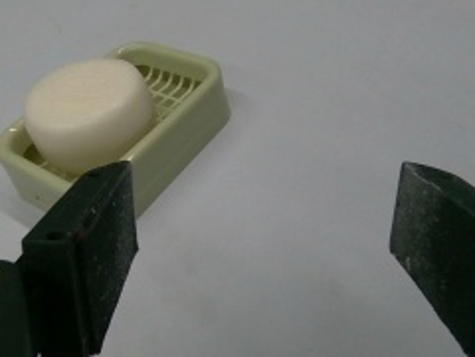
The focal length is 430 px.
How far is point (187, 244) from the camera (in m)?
0.21
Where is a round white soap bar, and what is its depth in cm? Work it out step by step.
Location: (92, 118)
Edges: (33, 142), (145, 86)
Size in pixels = √((145 − 33)² + (142 − 86)²) = 125 px
Actual size ≈ 6.2 cm
Distance = focal length × actual size ÷ size in pixels = 430 × 6.2 ÷ 125 = 21.3 cm
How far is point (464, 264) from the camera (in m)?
0.08
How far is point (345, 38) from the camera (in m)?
0.32
